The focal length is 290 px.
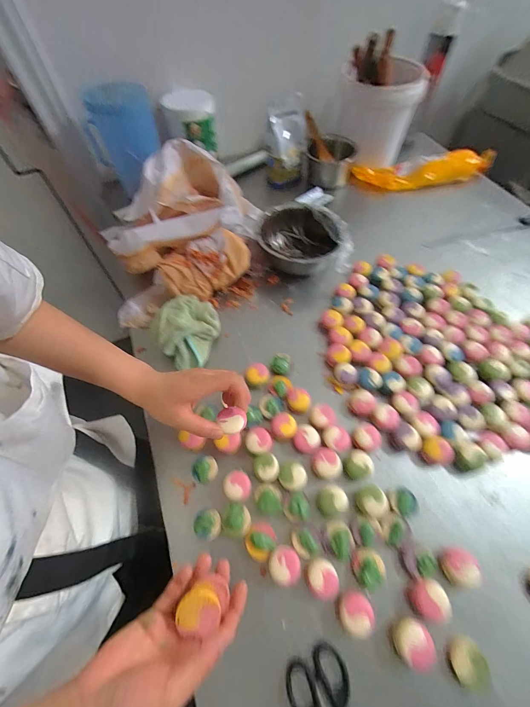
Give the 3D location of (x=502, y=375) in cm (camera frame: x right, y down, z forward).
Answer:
(38.7, 3.5, 47.6)

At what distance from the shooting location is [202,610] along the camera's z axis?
0.270 metres

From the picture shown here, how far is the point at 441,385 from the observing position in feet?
1.559

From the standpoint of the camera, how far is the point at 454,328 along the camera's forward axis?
1.719 feet

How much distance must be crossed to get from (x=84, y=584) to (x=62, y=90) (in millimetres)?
868

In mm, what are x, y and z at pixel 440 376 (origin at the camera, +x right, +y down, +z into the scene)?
(290, 38, 482)

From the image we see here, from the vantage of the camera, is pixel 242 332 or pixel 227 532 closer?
pixel 227 532

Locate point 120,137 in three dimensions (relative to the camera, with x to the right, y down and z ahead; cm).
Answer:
(-31.1, -46.5, 62.9)

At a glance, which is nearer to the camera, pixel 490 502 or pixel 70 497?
pixel 70 497

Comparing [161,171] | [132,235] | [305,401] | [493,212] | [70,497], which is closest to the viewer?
[70,497]

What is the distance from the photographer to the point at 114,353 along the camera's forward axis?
361mm

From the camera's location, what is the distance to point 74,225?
3.124 ft

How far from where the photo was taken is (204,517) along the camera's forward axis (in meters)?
0.381

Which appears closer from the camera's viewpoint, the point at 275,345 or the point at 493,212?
the point at 275,345

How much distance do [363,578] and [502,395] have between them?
35.0 centimetres

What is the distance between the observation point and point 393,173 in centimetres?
77.5

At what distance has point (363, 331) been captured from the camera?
1.723 feet

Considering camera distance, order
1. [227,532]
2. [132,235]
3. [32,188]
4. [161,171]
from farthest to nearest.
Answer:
[32,188] > [161,171] > [132,235] > [227,532]

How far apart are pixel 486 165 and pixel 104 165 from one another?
38.01 inches

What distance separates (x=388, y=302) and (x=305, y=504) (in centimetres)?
38.9

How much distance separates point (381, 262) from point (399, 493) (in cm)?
44.1

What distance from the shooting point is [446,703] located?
0.299 m

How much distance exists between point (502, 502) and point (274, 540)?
0.317m
